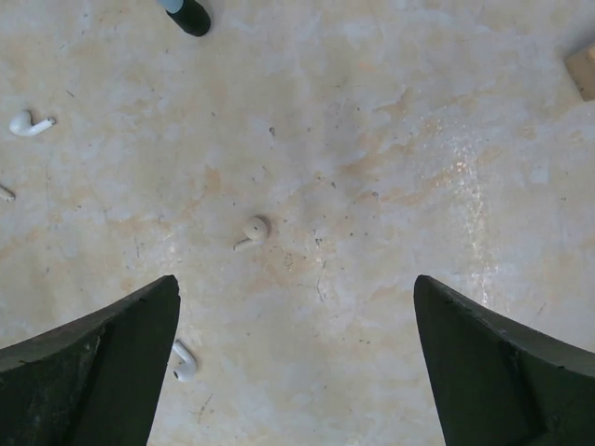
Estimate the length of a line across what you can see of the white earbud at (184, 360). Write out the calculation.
Physical size ≈ 2.9 cm
Opposite edges: (184, 344), (185, 380)
Size in the image = √((185 - 184)² + (380 - 344)²) = 36 px
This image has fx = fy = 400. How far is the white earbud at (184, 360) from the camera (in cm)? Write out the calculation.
Depth = focal length × physical size / size in the image = 400 × 2.9 / 36 = 32.2 cm
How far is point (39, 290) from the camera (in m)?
0.336
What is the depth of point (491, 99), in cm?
25.6
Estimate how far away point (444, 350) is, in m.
0.116
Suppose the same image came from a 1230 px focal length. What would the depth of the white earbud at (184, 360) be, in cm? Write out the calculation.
Depth = focal length × physical size / size in the image = 1230 × 2.9 / 36 = 99.1 cm
